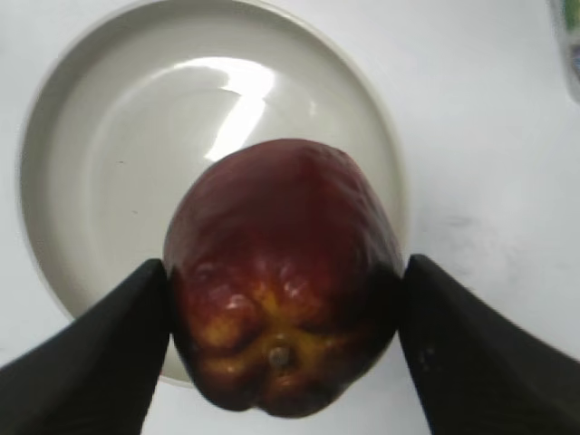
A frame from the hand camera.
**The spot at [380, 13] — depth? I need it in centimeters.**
22.6

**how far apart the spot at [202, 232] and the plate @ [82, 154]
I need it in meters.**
0.159

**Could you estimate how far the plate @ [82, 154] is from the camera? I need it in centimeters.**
23.4

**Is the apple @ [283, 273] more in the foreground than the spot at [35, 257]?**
yes

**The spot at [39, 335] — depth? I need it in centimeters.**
28.3

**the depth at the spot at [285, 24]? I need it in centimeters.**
22.0

